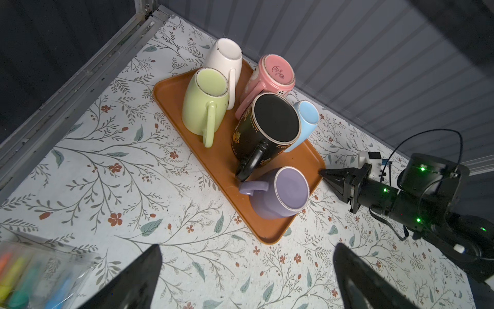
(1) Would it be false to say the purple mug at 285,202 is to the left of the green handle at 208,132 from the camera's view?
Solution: yes
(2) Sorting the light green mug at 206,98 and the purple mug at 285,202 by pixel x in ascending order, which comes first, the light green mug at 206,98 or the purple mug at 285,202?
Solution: the light green mug
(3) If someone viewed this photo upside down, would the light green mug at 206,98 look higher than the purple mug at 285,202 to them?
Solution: no
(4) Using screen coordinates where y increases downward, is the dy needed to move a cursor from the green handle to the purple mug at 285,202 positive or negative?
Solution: positive
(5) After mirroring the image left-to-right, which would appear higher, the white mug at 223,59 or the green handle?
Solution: the white mug
